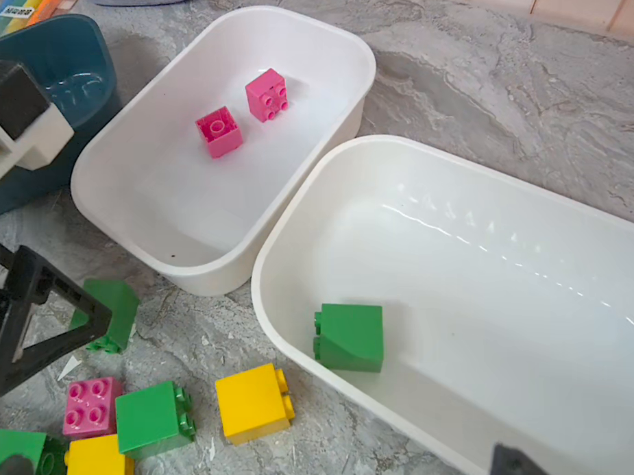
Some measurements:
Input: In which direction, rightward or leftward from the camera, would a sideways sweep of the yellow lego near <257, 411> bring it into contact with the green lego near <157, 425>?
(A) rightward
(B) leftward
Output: (B) leftward
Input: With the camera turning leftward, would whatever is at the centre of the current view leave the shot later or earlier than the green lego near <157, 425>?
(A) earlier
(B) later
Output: (A) earlier
